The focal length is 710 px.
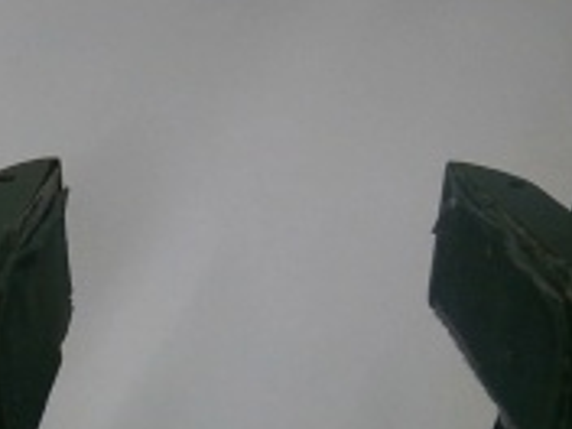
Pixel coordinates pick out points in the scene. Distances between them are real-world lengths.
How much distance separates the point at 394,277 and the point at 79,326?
0.100 metres

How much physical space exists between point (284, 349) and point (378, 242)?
0.050m

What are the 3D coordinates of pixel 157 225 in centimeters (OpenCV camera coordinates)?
(-3.8, 0.3, 20.7)

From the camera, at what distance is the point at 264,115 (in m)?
0.236

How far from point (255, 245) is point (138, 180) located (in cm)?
4.1

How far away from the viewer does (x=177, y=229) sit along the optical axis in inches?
8.22

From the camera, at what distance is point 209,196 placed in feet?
0.712

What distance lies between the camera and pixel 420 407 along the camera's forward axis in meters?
0.215

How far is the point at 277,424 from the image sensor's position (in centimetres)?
19.7

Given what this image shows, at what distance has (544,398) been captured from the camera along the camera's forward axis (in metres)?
0.087

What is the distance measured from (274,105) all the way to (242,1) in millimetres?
43

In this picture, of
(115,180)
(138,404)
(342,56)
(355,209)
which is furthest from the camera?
(342,56)

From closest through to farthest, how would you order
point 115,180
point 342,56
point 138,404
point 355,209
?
point 138,404 → point 115,180 → point 355,209 → point 342,56

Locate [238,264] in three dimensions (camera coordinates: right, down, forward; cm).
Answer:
(-1.5, 1.5, 21.2)

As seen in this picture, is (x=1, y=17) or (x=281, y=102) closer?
(x=1, y=17)

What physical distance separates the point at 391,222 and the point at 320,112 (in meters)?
0.045

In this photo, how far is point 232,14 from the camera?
0.814 ft

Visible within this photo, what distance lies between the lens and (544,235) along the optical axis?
0.301ft

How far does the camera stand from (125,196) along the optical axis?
207 millimetres

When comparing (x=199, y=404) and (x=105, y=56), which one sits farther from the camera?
(x=105, y=56)

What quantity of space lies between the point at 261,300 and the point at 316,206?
3.8 centimetres

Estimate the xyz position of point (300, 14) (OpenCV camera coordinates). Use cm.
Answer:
(0.4, -7.3, 25.9)

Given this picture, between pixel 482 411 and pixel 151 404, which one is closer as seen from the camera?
pixel 151 404
